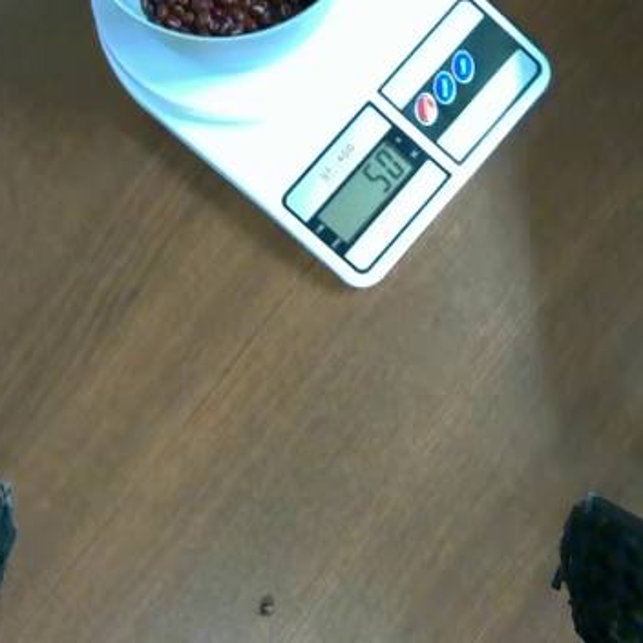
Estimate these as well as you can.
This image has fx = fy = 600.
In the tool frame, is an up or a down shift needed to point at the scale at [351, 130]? Up
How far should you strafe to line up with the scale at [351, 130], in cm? Right 2.7 centimetres
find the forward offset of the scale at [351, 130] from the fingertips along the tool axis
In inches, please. 9.1 inches
